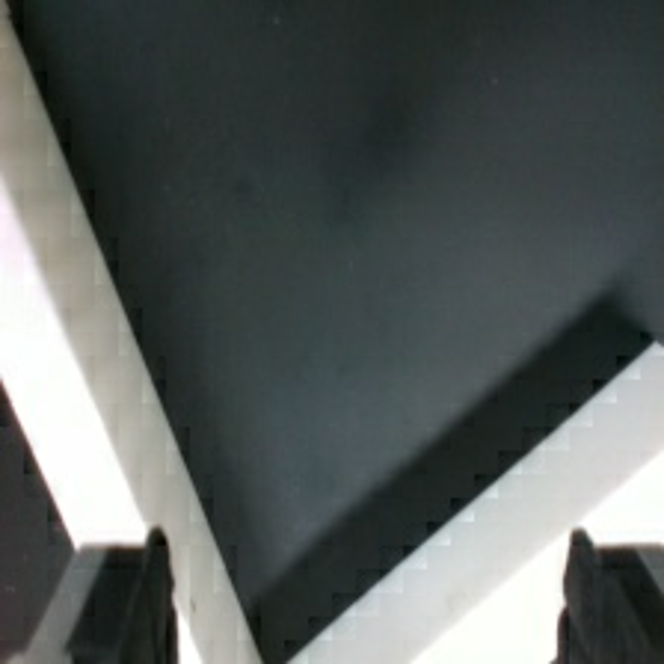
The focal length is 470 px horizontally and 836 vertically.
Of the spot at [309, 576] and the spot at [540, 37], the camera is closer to the spot at [540, 37].
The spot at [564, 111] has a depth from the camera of 14.5 cm.
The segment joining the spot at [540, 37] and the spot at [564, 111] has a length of 1.5 cm.
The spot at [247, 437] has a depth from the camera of 15.9 cm.
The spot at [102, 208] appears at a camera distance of 14.7 cm.
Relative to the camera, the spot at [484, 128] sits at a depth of 14.5 cm.
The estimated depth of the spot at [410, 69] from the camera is 14.3 cm.
